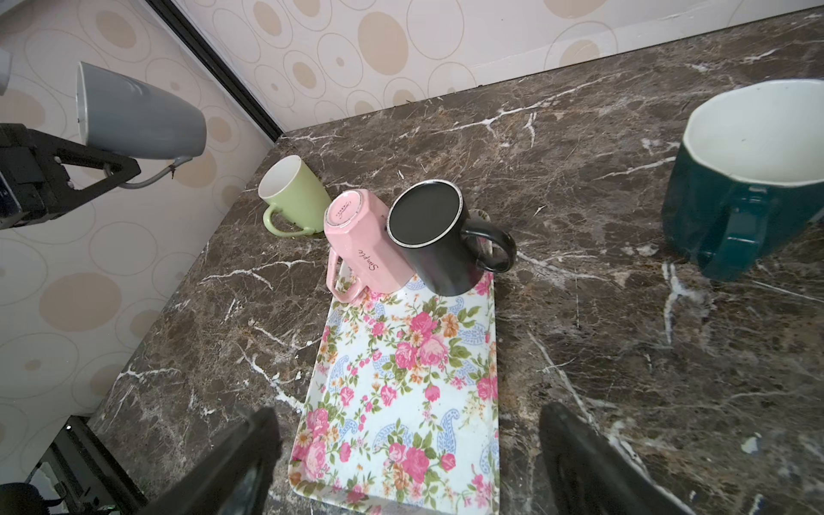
For someone standing behind the camera and facing the same way, is the upright black mug located at (x=441, y=249) to their left or right of the grey mug located at (x=143, y=116)?
A. right
B. left
Answer: A
Going by the picture, should the grey mug located at (x=143, y=116) be shifted right or left to make it more off-centre?
A. right
B. left
Answer: B
To look directly at the teal mug located at (x=722, y=209), should a person facing the camera head-on turn left or right?
A. right
B. left
Answer: B
If the box drawn around the upright black mug located at (x=441, y=249) is expanded until it covers the teal mug located at (x=722, y=209) too, which vertical edge of the box stays where it was, the left or right one?
A. right
B. left
Answer: B
